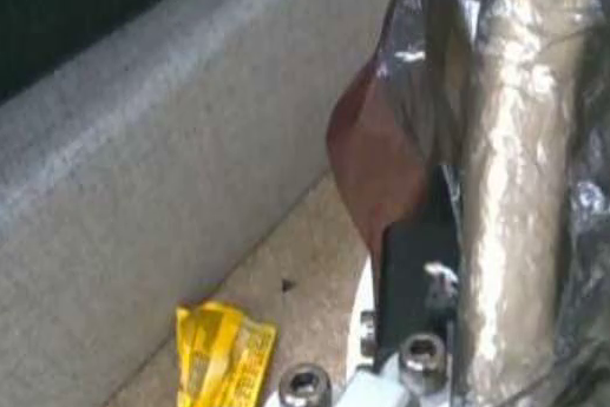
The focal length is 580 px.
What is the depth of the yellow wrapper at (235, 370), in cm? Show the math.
Physical span ≈ 6.1 cm
Edge pixels: (179, 371), (270, 370)
Span in the image = sqrt((270 - 179)^2 + (371 - 370)^2) = 91 px
Depth = focal length * physical span / span in the image = 580 * 6.1 / 91 = 38.9 cm
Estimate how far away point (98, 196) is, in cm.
29.1
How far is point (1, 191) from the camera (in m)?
0.26
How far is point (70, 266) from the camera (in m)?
0.30
